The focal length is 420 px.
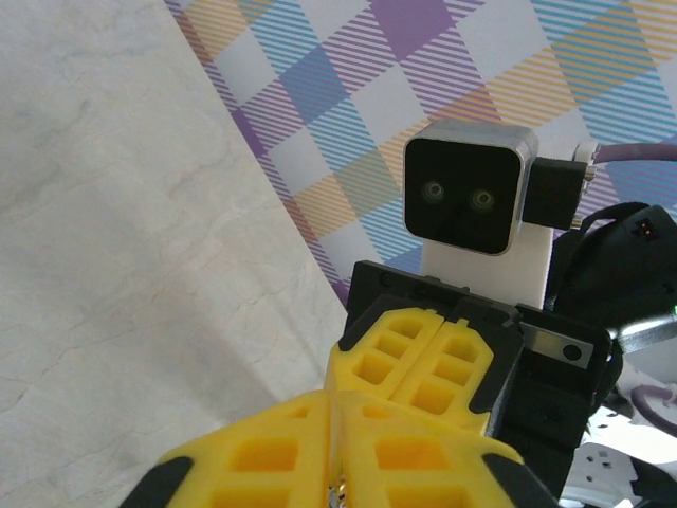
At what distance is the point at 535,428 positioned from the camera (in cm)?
15.4

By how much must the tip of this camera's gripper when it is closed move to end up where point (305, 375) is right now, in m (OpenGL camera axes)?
(-0.037, -0.125, -0.464)

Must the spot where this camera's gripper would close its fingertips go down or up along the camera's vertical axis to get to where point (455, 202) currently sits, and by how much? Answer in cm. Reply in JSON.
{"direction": "up", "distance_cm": 5.5}

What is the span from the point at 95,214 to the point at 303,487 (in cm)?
41.4

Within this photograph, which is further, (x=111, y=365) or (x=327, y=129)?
(x=327, y=129)

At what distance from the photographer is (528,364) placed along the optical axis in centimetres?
16.2

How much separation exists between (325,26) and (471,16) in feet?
0.688

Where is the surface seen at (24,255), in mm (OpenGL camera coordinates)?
(-248, 0, -332)

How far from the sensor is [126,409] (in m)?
0.351

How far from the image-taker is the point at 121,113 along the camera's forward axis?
18.52 inches

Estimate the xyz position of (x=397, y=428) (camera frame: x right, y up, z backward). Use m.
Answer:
(0.011, -0.030, -0.072)

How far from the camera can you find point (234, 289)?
513 mm

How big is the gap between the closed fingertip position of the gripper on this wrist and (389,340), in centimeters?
4.8

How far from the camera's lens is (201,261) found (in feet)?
1.591

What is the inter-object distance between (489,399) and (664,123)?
23.22 inches

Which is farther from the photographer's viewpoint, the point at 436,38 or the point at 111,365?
the point at 436,38

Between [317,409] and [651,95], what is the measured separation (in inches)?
24.97

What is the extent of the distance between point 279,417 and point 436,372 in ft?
0.219

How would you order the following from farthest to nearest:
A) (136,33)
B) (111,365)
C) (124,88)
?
(136,33)
(124,88)
(111,365)

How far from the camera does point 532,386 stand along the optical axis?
0.159 m

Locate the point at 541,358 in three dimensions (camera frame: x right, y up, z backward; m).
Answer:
(0.080, -0.039, -0.158)

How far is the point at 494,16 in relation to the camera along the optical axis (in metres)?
0.541

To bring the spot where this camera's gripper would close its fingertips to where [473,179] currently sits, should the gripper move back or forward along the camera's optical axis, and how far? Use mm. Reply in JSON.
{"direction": "forward", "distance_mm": 54}

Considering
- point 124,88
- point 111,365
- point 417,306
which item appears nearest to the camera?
point 417,306

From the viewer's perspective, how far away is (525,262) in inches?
6.19

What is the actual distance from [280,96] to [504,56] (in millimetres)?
341

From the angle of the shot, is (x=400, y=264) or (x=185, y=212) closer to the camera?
(x=185, y=212)
